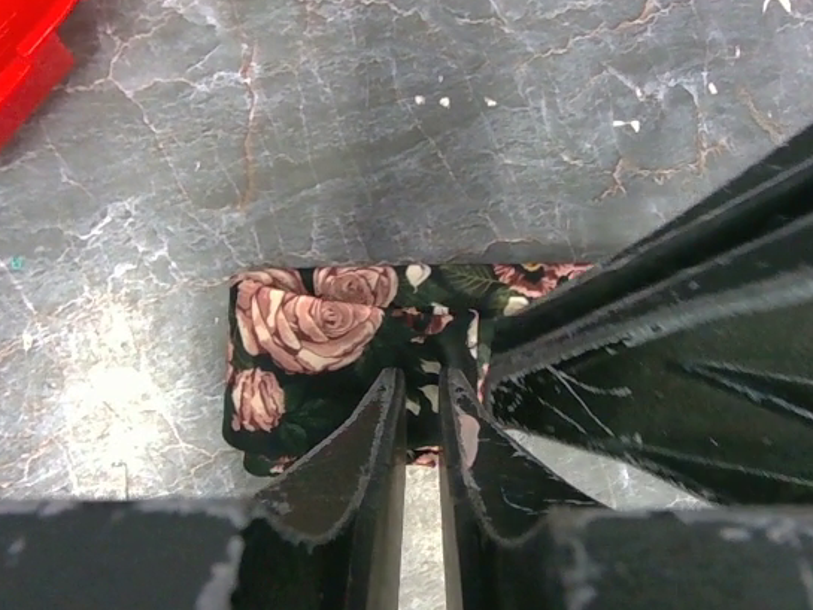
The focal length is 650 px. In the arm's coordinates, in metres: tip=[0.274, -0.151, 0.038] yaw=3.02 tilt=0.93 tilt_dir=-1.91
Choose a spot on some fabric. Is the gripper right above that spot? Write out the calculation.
Fabric: at (328, 324)
Where the gripper would land: (392, 375)
Error right in the image: about -0.019 m
Error up in the image: about 0.015 m
Image right, in the arm's axes = (cos(yaw), sin(yaw)) = (cos(3.02), sin(3.02)) = (-0.993, 0.121)
Image up, in the arm's axes = (-sin(yaw), cos(yaw)) = (-0.121, -0.993)
Move = error right * image right + error up * image up = -0.019 * (-0.993, 0.121) + 0.015 * (-0.121, -0.993) = (0.017, -0.017) m
Target = tip + move = (0.274, -0.151) + (0.017, -0.017) = (0.291, -0.168) m
Length of the move = sqrt(0.017^2 + (-0.017)^2) = 0.024 m
Lined up (within 0.02 m)? 0.024 >= 0.02, so no
